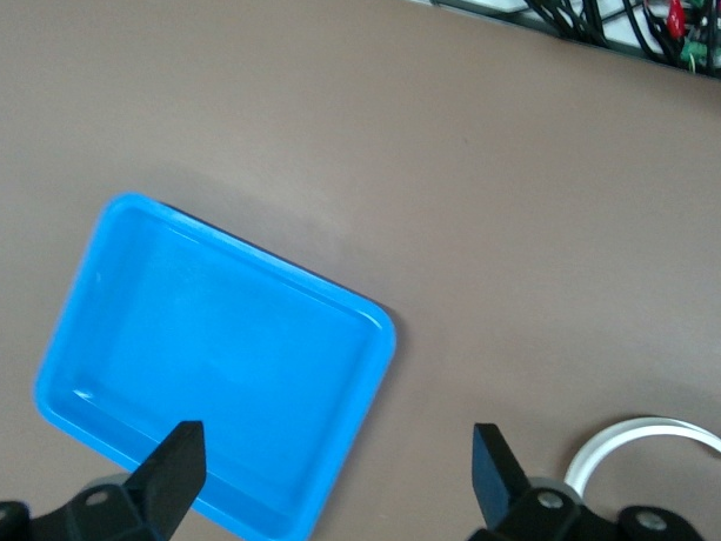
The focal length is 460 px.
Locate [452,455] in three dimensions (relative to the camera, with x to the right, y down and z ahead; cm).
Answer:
(8.9, 17.9, 43.5)

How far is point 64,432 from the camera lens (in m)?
0.51

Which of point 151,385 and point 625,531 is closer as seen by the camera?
point 625,531

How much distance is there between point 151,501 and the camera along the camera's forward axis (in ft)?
0.38

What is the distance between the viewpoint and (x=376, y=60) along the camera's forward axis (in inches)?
17.87

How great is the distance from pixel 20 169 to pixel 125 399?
0.29 m

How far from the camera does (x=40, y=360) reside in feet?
1.71

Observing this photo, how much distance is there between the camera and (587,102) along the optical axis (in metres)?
0.42

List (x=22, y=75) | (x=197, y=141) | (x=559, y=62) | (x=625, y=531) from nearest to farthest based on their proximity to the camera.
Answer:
(x=625, y=531)
(x=559, y=62)
(x=197, y=141)
(x=22, y=75)

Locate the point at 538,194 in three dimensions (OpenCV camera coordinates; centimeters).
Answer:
(16.7, -7.1, 42.5)

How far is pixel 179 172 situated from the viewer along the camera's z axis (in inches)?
19.32

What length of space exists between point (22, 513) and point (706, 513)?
508 mm

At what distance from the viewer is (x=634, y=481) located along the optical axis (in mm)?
406

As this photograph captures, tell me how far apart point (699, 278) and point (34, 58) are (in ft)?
2.40

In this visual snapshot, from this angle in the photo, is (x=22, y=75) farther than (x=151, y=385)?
Yes

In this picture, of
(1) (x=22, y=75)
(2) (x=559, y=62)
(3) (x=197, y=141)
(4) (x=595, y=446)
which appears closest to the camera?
(4) (x=595, y=446)

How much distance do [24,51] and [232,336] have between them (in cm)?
41.1

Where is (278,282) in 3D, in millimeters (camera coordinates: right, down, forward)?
(-84, 13, 467)

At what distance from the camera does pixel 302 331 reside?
1.516 feet

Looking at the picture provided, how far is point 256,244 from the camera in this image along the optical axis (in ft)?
1.55

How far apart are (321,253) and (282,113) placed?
0.15 metres

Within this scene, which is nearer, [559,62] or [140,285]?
[559,62]

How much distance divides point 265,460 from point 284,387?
0.08m
